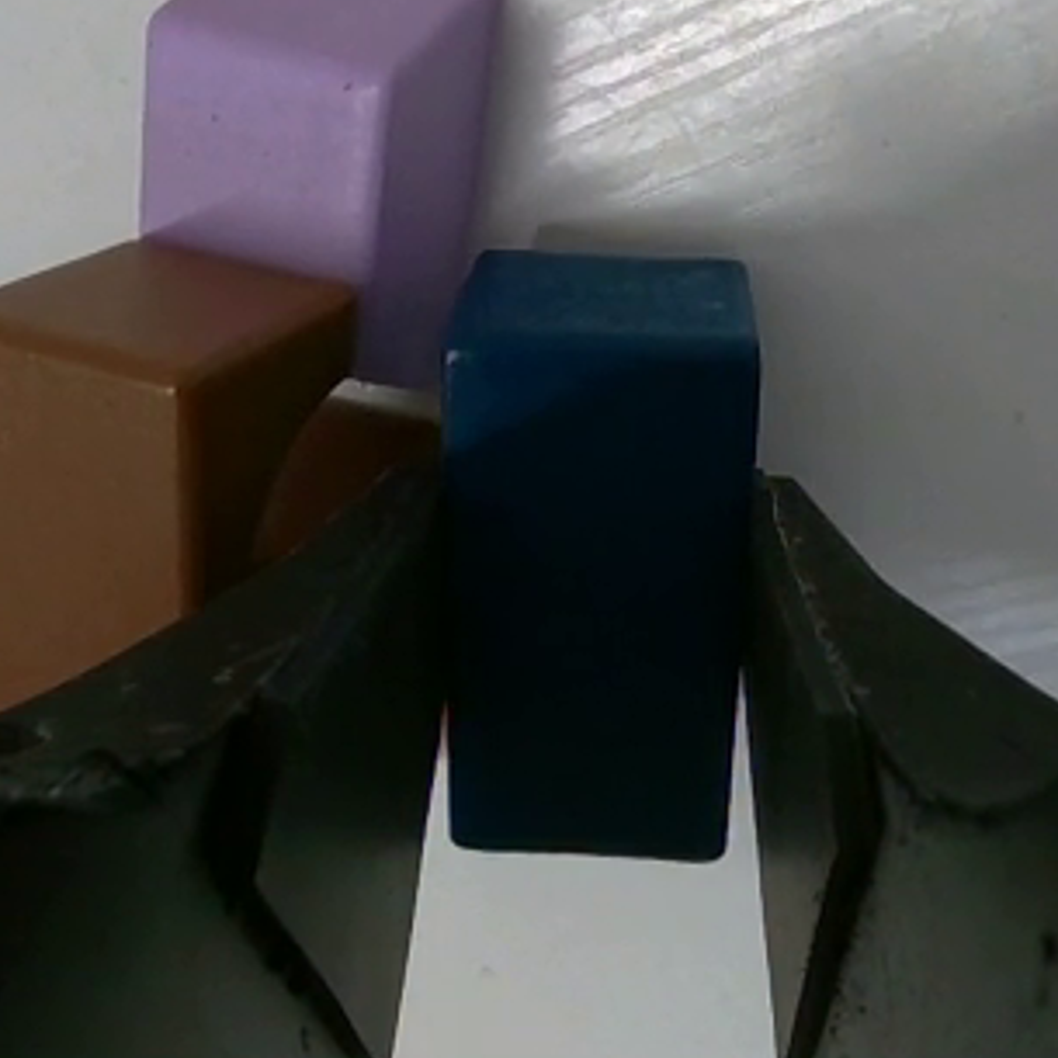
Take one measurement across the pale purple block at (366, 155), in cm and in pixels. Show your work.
Real span ~ 3.8 cm
Endpoints: (145, 124), (488, 173)
Span in pixels = sqrt((488 - 145)**2 + (173 - 124)**2) = 346 px
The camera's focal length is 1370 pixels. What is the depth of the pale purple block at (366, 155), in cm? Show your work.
Depth = focal length * real span / span in pixels = 1370 * 3.8 / 346 = 15.0 cm
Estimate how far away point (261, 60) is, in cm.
13.9
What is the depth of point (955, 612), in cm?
15.9
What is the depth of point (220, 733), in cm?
7.5
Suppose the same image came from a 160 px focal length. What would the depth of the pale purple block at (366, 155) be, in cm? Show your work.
Depth = focal length * real span / span in pixels = 160 * 3.8 / 346 = 1.8 cm
